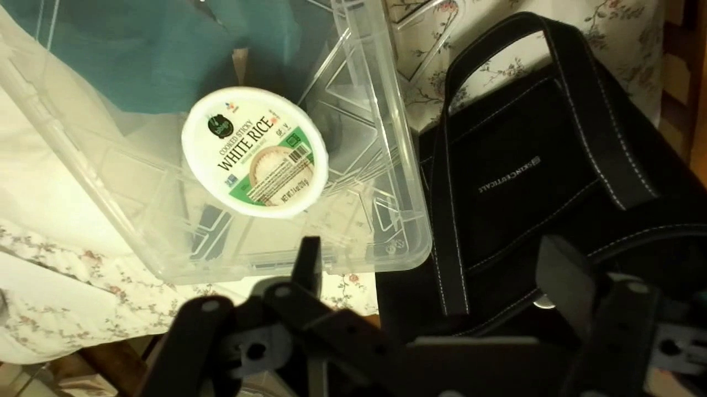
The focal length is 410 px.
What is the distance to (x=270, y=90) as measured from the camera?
375 mm

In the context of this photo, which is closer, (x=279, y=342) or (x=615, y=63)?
(x=279, y=342)

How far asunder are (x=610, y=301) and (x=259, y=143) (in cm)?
31.5

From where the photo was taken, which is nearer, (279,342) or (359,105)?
(279,342)

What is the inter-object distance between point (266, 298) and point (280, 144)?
271mm

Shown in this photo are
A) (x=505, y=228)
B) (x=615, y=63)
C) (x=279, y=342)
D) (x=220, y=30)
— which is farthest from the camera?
(x=615, y=63)

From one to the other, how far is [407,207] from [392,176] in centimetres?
3.9

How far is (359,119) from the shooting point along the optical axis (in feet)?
1.24

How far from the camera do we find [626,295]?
0.11 m

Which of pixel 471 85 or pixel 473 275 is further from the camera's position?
pixel 471 85

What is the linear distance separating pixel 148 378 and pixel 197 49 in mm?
343

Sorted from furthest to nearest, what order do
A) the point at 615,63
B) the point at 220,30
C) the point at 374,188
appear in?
1. the point at 615,63
2. the point at 374,188
3. the point at 220,30

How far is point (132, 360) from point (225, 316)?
7.060 ft

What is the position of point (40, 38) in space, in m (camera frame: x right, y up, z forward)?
(-0.297, 0.154, 0.381)

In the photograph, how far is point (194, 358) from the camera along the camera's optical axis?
8.9 centimetres

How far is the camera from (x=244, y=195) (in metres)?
0.41

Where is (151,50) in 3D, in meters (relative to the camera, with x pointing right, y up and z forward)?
(-0.187, 0.138, 0.369)

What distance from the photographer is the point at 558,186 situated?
1.553 ft

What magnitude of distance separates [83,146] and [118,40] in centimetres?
14.9

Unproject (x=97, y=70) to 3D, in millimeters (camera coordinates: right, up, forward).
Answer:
(-247, 125, 386)

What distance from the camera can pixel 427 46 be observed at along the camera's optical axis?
597 millimetres

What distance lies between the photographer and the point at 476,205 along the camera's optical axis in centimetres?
53.5

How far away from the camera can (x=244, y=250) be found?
0.51m
